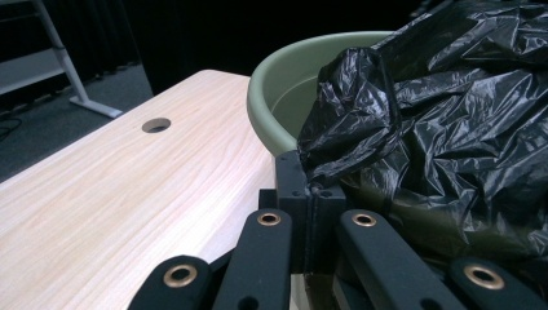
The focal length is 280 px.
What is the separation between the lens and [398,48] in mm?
127

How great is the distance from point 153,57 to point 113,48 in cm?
105.1

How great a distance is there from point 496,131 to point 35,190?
488 mm

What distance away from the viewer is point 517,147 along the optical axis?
8.5 centimetres

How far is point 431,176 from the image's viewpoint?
85 millimetres

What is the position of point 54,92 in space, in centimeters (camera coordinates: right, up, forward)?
(-160.8, 46.3, 204.1)

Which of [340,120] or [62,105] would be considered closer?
[340,120]

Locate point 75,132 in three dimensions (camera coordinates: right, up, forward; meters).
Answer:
(-1.183, 0.137, 1.659)

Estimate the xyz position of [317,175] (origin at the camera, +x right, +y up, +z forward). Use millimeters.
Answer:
(13, -6, 86)

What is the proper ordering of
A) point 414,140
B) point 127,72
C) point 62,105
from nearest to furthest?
point 414,140 < point 62,105 < point 127,72

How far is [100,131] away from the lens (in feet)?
1.59

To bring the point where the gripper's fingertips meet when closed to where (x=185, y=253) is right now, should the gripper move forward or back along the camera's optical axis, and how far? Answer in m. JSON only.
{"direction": "forward", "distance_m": 0.185}

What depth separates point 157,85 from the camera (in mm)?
1599

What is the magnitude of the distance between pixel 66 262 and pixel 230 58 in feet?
4.76

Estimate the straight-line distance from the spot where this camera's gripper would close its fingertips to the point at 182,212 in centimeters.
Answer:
26.5

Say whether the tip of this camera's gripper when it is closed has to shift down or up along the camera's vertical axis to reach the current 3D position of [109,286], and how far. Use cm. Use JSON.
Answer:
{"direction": "down", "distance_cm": 12.0}

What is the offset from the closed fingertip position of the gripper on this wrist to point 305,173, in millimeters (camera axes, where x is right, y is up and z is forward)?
(1, 1, -23)

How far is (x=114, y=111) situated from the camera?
1.77m

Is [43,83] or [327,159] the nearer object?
[327,159]

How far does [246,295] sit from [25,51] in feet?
7.43

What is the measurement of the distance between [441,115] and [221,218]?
28.1cm

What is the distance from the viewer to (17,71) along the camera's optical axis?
5.219ft

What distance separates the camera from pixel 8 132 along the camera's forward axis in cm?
167.2

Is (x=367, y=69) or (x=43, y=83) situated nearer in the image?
(x=367, y=69)

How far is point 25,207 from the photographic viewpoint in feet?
1.15

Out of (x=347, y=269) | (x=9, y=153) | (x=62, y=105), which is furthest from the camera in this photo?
(x=62, y=105)

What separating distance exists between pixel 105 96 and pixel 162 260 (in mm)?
2109
